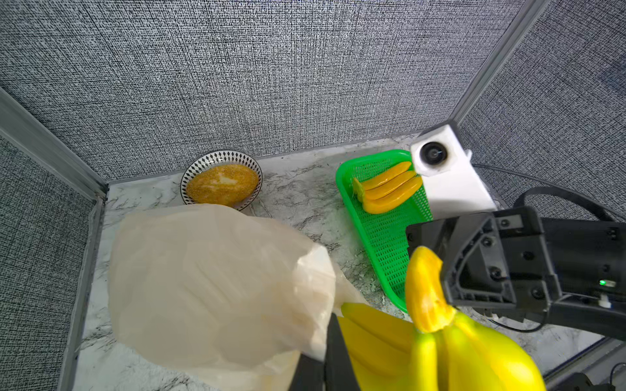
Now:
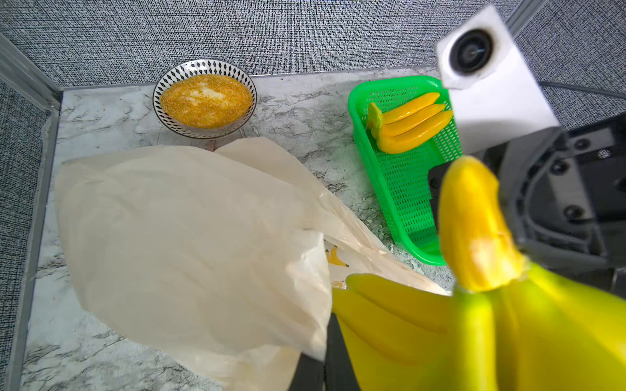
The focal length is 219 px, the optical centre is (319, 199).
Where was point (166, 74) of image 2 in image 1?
[191, 166]
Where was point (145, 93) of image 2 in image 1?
[173, 181]
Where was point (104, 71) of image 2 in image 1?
[142, 167]
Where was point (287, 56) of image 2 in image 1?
[286, 140]
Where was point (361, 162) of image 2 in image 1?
[351, 223]
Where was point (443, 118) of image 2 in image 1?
[416, 181]
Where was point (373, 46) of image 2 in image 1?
[355, 125]
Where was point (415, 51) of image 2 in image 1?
[391, 125]
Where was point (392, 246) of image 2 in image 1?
[384, 298]
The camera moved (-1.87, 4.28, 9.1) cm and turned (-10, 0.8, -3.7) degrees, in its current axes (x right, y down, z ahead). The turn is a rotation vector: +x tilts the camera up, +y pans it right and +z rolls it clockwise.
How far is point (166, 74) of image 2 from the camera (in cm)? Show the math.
In image 1: (191, 166)
Lens distortion: small, but non-square pixels can throw off triangulation
Depth by eye ~ 45.8 cm
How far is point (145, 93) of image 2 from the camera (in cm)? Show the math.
In image 1: (173, 181)
Lens distortion: small, but non-square pixels can throw off triangulation
Depth by eye ~ 47.8 cm
